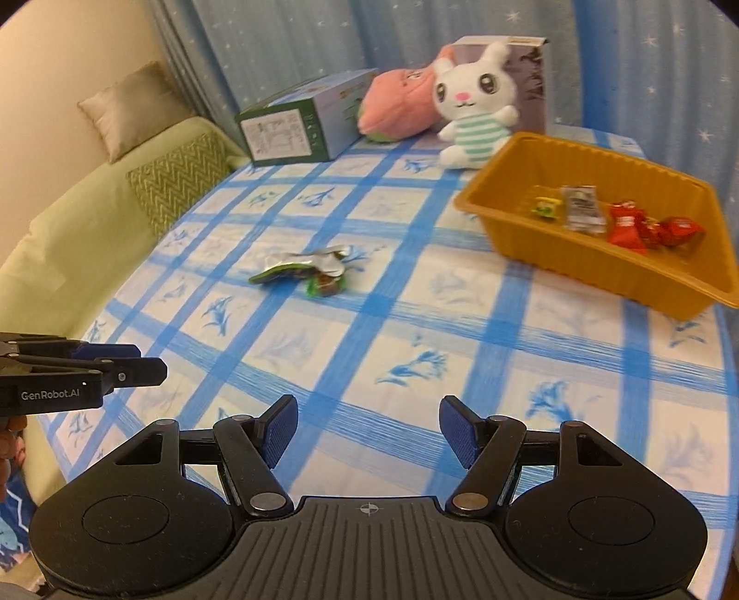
Estimate the distance from the camera to the surface at (x=339, y=206). Answer in cm. Just the number.
45.5

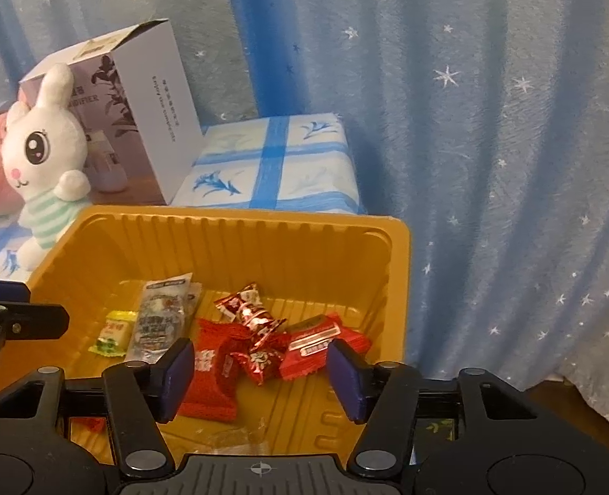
Estimate the distance from the camera to the surface at (x=128, y=259). Answer in cm. Just the number.
32.1

